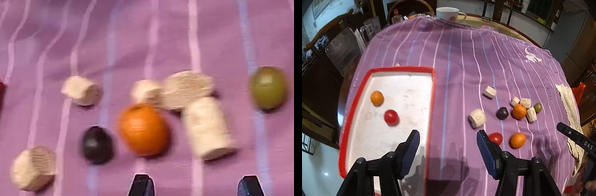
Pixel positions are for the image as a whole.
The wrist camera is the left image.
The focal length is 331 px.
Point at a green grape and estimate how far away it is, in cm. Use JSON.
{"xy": [268, 88], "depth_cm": 20.5}
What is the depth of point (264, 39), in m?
0.244
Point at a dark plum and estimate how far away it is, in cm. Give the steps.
Position in the image: (96, 143)
Endpoints: (93, 126), (100, 164)
Span in the image = √((100 - 93)² + (164 - 126)²) = 39 px
Actual span ≈ 3.0 cm
Depth = focal length · actual span / span in the image = 331 · 3.0 / 39 = 25.5 cm
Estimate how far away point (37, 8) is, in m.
0.409
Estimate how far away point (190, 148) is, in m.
0.224
